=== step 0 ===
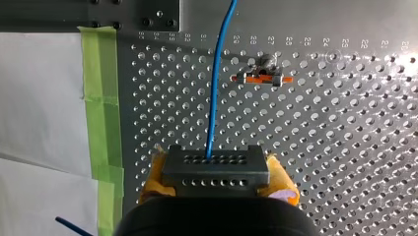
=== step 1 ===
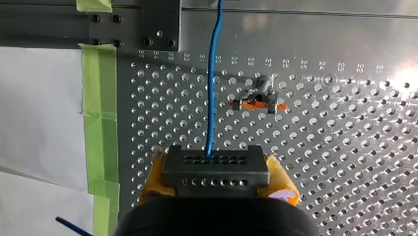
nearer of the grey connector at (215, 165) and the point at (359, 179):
The grey connector at (215, 165).
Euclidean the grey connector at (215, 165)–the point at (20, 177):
46.5 cm.
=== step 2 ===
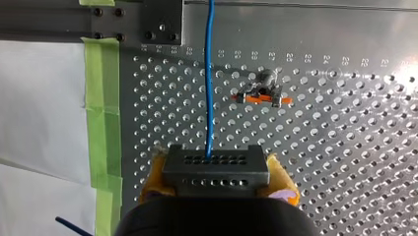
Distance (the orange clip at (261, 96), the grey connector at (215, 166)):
9.2 cm.
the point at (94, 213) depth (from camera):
45.9 cm.
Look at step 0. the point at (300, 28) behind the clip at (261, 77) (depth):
13.3 cm.
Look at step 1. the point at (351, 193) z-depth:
36.4 cm.
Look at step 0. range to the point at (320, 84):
34.7 cm.
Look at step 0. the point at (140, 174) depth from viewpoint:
42.7 cm.
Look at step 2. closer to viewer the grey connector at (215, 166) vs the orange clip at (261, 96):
The grey connector.
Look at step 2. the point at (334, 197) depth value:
37.0 cm.
